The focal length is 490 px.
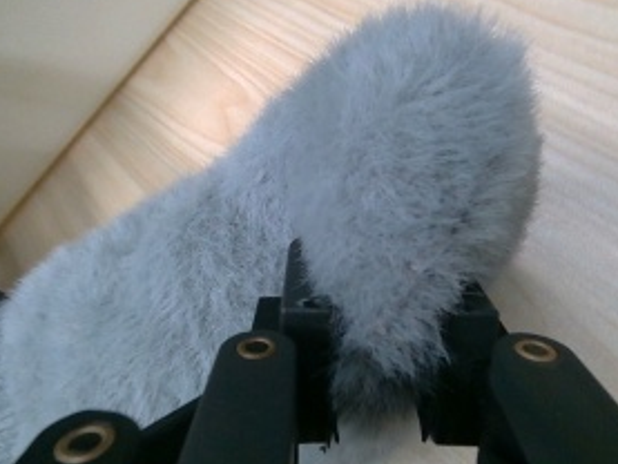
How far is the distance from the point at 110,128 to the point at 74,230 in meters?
0.065

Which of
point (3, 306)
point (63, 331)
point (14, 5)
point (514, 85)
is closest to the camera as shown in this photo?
point (514, 85)

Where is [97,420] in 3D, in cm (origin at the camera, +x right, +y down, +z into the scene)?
(-2.5, 2.2, 5.8)

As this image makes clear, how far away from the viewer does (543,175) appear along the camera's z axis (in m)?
0.167

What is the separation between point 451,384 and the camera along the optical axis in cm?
7.6

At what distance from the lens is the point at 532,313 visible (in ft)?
0.502

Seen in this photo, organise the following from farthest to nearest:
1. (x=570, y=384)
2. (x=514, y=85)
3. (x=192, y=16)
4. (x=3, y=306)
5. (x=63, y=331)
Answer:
(x=192, y=16) > (x=3, y=306) > (x=63, y=331) > (x=514, y=85) > (x=570, y=384)

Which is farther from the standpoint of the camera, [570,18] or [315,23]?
[315,23]

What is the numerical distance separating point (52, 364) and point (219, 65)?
17.5 cm

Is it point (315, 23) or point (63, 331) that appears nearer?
point (63, 331)

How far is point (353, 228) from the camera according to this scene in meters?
0.084

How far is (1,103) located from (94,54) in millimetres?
54

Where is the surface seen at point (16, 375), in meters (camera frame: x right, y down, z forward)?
(-0.100, 0.049, 0.166)

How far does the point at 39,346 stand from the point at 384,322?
13.7 centimetres

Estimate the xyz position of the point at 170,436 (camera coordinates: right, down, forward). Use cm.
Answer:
(-1.8, 2.6, 6.2)

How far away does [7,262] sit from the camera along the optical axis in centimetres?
28.5

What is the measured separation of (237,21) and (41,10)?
9.7cm

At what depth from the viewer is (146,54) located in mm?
298

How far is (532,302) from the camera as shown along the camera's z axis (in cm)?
15.4

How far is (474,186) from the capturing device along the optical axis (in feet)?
0.261

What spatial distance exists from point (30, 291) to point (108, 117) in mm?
148

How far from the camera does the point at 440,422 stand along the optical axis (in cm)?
7.7

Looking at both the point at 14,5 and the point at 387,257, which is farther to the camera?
the point at 14,5
